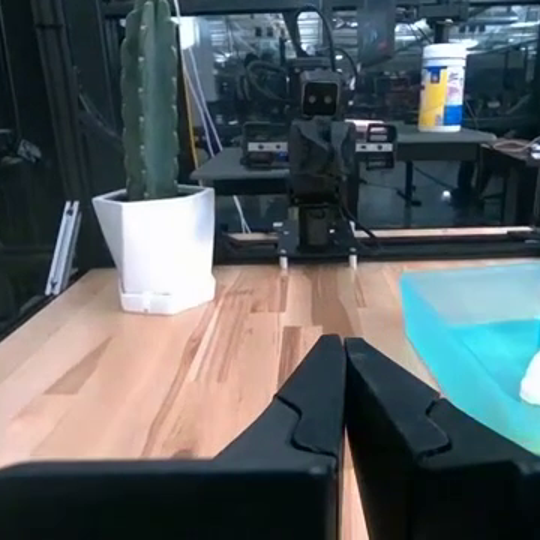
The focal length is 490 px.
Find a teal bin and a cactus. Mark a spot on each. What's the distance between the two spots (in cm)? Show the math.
Teal bin: pixel (471, 306), depth ≈ 55.1 cm
Cactus: pixel (149, 45), depth ≈ 53.6 cm
Gap across the image ≈ 46.5 cm
Depth gap = 55.1 − 53.6 = 1.5 cm
Distance = √(gap across the image² + depth gap²) = √(46.5² + 1.5²) = 46.5 cm
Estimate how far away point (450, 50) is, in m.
1.197
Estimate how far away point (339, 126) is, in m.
0.546
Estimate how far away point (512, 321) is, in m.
0.558
